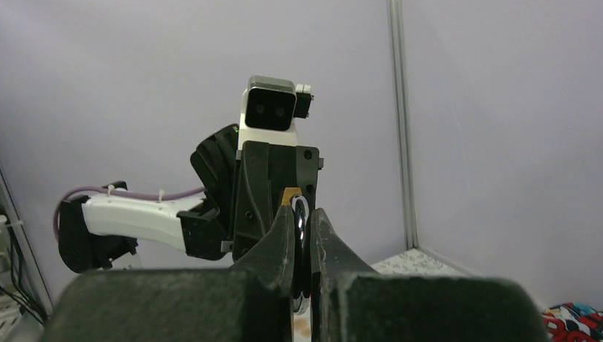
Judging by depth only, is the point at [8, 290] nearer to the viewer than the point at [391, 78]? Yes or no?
yes
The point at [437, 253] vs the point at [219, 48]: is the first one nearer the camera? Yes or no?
no
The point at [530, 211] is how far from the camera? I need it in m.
0.698 meters
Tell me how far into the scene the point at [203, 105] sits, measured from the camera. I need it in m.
0.784 meters
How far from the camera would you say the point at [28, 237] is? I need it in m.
0.687 meters
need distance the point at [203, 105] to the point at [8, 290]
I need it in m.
0.567 meters
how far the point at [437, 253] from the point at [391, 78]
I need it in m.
0.569 meters
